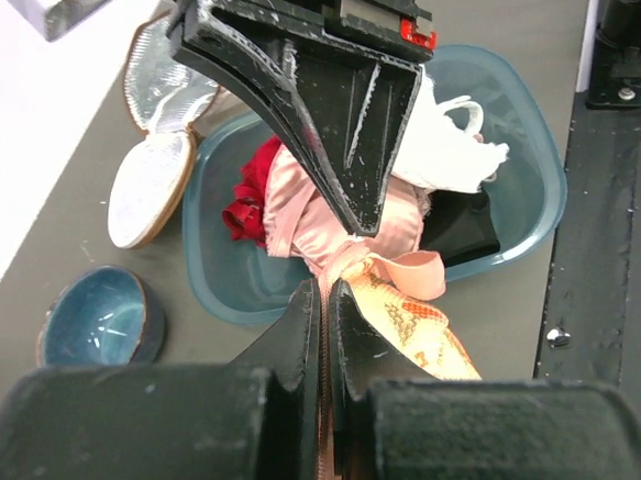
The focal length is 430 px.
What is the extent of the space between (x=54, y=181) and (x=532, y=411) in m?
0.79

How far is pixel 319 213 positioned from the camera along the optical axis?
36.2 centimetres

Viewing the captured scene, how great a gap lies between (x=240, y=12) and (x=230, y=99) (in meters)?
0.37

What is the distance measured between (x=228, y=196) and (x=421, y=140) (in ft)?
0.82

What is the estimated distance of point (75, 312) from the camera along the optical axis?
498 millimetres

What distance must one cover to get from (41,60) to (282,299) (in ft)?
1.82

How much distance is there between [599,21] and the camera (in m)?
0.47

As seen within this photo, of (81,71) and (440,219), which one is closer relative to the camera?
(440,219)

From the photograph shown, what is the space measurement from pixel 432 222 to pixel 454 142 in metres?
0.08

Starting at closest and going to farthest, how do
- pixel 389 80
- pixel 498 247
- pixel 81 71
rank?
pixel 389 80, pixel 498 247, pixel 81 71

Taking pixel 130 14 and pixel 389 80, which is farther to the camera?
pixel 130 14

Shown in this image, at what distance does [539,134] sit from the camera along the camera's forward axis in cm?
36.9

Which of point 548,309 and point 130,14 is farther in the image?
point 130,14

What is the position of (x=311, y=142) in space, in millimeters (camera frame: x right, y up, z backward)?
(-4, 42, -182)

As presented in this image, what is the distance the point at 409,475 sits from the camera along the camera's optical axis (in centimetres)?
2.9

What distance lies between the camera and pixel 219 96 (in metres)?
0.48

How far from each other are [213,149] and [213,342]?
21.8 centimetres

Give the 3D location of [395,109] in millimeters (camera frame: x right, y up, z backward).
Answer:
(35, 61, -200)

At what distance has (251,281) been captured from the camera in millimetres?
481

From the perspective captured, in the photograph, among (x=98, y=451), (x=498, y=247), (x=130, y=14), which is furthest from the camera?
(x=130, y=14)

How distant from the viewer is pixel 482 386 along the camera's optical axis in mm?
33

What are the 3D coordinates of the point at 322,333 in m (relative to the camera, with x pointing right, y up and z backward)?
(0.001, -0.022, -0.102)

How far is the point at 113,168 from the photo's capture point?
2.129 ft
